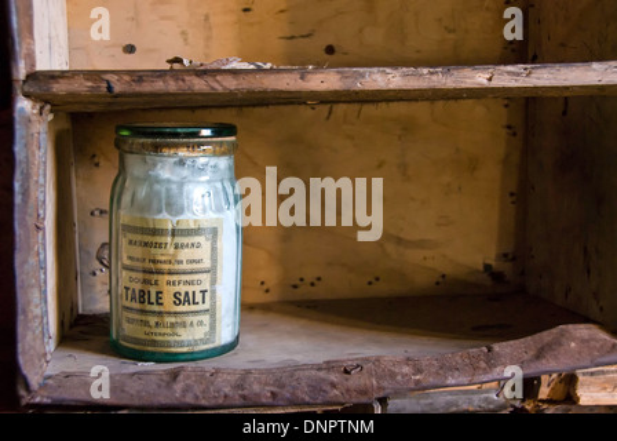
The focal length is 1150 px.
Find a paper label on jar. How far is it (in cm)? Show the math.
Position in the image: (170, 284)
Edge pixels: (168, 219), (170, 352)
Span in pixels = sqrt((170 - 168)**2 + (352 - 219)**2) = 133 px
Actual span ~ 9.6 cm
Depth = focal length * actual span / span in pixels = 1150 * 9.6 / 133 = 83.0 cm
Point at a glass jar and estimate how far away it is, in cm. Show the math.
Position in the image: (174, 241)
Edge pixels: (174, 360), (176, 126)
Span in pixels = sqrt((176 - 174)**2 + (360 - 126)**2) = 234 px
Actual span ~ 17.0 cm
Depth = focal length * actual span / span in pixels = 1150 * 17.0 / 234 = 83.5 cm
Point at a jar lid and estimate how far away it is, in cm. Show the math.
Position in the image: (178, 138)
Edge pixels: (116, 137), (234, 139)
Span in pixels = sqrt((234 - 116)**2 + (139 - 137)**2) = 118 px
Actual span ~ 8.5 cm
Depth = focal length * actual span / span in pixels = 1150 * 8.5 / 118 = 82.8 cm
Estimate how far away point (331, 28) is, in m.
0.972
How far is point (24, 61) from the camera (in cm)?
75.7
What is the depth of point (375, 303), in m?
0.999
